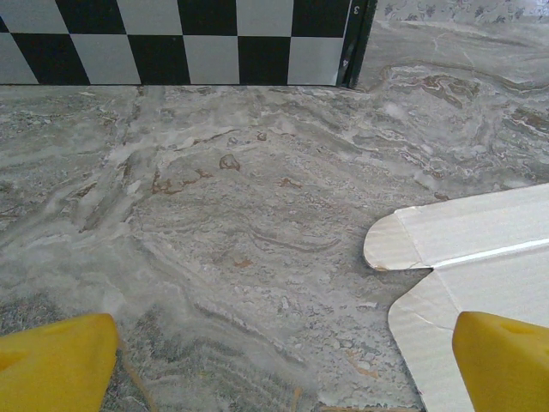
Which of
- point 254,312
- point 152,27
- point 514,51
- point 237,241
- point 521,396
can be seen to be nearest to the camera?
point 521,396

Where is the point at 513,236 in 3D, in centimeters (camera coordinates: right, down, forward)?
(13.9, 1.8, 19.7)

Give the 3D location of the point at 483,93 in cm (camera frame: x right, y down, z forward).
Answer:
(17.8, -9.8, 29.0)

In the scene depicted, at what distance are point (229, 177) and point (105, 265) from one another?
0.087 meters

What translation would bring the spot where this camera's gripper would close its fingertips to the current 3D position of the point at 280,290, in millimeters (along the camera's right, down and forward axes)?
(0, 7, 77)

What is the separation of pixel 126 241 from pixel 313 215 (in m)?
0.106

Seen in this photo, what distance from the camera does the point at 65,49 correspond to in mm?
246

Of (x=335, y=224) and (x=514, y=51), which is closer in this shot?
(x=335, y=224)

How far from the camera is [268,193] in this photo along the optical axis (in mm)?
209

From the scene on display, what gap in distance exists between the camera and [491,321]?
0.265 ft

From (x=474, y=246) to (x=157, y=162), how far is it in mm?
201

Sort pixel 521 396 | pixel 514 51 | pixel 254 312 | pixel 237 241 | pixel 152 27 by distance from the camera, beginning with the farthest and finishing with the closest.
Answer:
pixel 514 51 → pixel 152 27 → pixel 237 241 → pixel 254 312 → pixel 521 396

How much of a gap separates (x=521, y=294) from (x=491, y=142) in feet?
0.408

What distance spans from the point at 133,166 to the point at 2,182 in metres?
0.078

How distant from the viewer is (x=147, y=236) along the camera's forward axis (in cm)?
18.6

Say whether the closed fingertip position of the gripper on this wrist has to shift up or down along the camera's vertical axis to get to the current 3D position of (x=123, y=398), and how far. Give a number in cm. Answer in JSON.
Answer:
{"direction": "down", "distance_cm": 4.4}

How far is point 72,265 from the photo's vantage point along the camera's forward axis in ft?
0.565

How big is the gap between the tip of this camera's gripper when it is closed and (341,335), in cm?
7.4

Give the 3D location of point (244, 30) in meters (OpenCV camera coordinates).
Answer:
(-0.025, -0.129, 0.245)

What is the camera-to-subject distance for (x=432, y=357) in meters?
0.152

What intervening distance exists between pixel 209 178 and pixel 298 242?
72 millimetres

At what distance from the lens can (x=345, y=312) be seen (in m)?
0.164

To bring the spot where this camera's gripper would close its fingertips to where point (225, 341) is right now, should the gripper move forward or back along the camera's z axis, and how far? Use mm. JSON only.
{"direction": "forward", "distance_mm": 60}

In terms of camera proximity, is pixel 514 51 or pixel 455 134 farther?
pixel 514 51

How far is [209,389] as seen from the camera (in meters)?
0.141

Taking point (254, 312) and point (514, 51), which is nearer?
point (254, 312)

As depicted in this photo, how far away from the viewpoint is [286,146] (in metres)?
0.236
